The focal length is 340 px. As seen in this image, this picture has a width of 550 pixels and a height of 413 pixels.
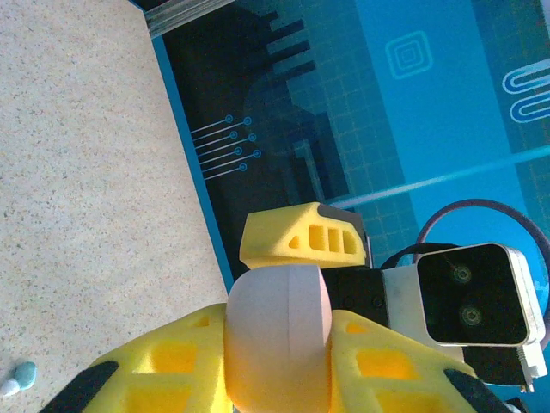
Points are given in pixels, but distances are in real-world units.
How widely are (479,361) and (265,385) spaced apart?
4.58 inches

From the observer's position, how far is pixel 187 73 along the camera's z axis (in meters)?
0.74

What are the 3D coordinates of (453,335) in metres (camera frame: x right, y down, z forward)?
(0.080, 0.058, 0.148)

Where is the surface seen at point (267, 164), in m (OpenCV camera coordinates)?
(-0.016, -0.089, 0.721)

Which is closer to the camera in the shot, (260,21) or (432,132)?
(432,132)

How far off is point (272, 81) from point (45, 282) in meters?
0.55

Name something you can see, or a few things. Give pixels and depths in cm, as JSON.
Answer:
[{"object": "case", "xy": [280, 331], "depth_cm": 7.3}]

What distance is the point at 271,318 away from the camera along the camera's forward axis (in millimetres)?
74

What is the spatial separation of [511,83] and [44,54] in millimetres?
732

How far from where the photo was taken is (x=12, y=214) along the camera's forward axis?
319 mm

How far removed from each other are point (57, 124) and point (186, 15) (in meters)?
0.45

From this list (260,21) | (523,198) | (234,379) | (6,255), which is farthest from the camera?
(260,21)

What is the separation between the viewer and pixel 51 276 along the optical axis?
340 mm

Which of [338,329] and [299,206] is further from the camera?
[299,206]

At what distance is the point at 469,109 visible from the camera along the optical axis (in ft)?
2.01

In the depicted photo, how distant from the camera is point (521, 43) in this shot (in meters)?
0.58

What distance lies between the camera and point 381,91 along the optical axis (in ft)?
2.13

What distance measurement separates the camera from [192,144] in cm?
75.7
